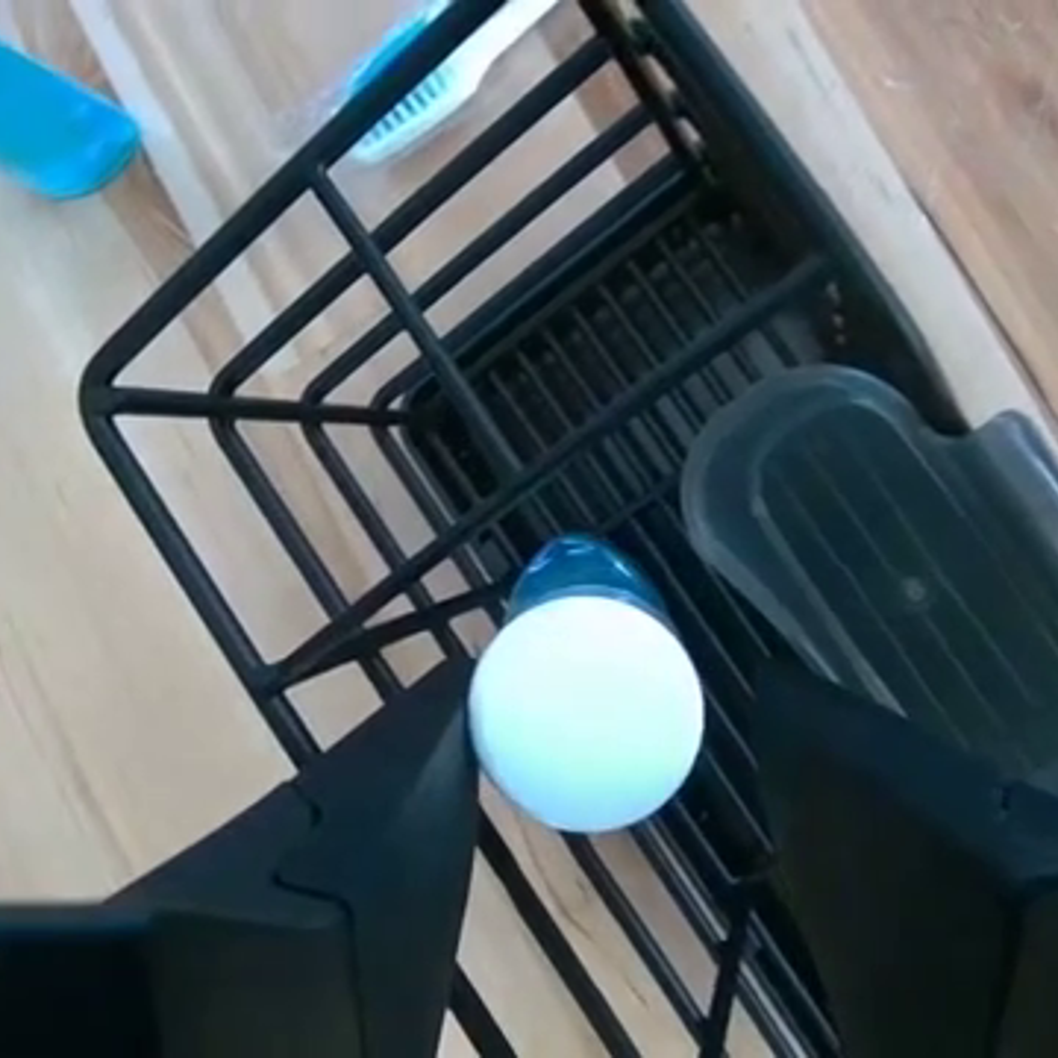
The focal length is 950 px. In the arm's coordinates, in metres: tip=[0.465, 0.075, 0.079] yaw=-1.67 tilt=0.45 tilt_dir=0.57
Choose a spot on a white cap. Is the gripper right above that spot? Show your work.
White cap: at (586, 706)
Going straight down, the gripper lands at: (634, 687)
Error right in the image: about 0.000 m
Error up in the image: about 0.002 m
Image right, in the arm's axes = (cos(yaw), sin(yaw)) = (cos(-1.67), sin(-1.67)) = (-0.099, -0.995)
Image up, in the arm's axes = (-sin(yaw), cos(yaw)) = (0.995, -0.099)
Move = error right * image right + error up * image up = 0.000 * (-0.099, -0.995) + 0.002 * (0.995, -0.099) = (0.002, 0.000) m
New position = tip + move = (0.465, 0.075) + (0.002, 0.000) = (0.467, 0.075) m
Distance to move = sqrt(0.002^2 + 0.000^2) = 0.002 m
Lined up (within 0.02 m)? 0.002 < 0.02, so yes
